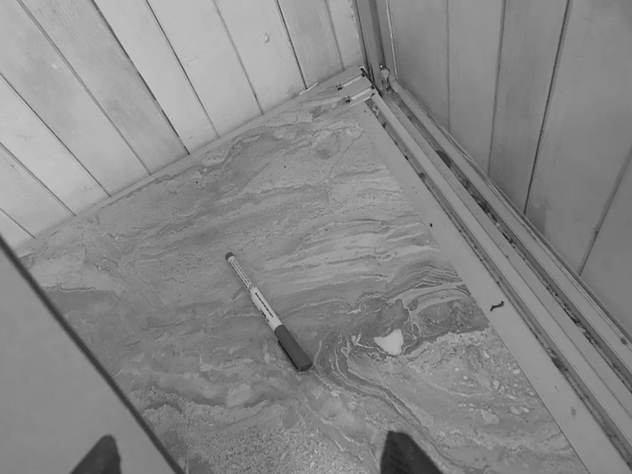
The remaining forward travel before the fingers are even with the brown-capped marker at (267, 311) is 0.232 m.
